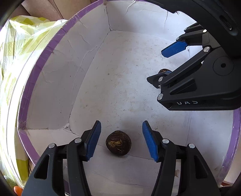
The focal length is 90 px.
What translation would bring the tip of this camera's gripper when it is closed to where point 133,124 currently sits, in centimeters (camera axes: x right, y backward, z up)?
(2.2, -2.4, -0.7)

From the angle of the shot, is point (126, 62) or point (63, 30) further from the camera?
point (126, 62)

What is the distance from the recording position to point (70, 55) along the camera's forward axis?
0.411 feet

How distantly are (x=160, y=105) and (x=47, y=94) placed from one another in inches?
7.28

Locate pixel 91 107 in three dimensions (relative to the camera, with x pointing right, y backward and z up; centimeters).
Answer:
(-5.5, -16.9, -1.3)

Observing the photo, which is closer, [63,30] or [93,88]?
[63,30]

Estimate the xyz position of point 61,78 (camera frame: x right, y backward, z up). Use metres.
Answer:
(-0.095, -0.123, 0.034)

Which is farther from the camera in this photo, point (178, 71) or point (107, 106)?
point (107, 106)

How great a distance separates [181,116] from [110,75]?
0.534ft

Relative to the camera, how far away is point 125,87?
0.565 feet

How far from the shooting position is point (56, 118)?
0.129 m

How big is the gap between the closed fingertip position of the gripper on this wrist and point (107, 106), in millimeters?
50

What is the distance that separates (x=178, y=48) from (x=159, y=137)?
0.133 m

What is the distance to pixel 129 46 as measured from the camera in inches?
7.77

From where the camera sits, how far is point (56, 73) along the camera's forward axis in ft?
0.357

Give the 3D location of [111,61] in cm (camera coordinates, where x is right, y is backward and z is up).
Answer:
(-2.0, -19.0, 8.3)

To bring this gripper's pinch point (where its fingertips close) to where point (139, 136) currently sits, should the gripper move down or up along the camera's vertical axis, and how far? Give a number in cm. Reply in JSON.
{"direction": "down", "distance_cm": 2.8}

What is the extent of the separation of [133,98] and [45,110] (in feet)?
0.485

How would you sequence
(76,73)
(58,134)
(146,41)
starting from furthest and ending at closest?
(146,41) > (76,73) > (58,134)

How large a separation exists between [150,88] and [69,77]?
0.148 m

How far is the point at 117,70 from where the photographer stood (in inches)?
7.22

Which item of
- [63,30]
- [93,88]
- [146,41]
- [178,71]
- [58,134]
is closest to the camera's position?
[178,71]

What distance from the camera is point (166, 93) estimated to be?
76mm

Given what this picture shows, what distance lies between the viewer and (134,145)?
0.145 metres

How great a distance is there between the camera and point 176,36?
173mm

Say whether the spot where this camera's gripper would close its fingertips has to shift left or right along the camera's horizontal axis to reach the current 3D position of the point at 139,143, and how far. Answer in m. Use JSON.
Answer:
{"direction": "right", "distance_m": 0.032}

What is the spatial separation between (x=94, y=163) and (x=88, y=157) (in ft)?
0.146
